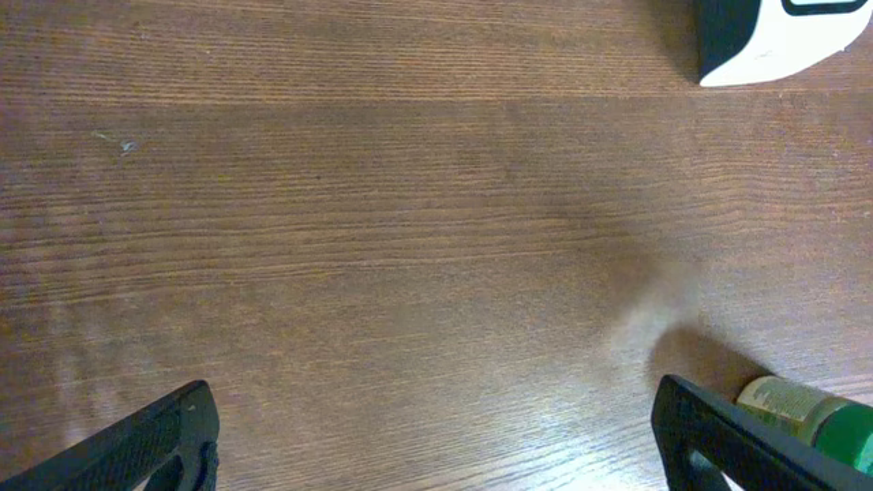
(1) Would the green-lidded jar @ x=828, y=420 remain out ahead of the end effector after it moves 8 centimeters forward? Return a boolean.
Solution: true
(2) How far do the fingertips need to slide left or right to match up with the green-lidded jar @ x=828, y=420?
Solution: right: 25.2 centimeters
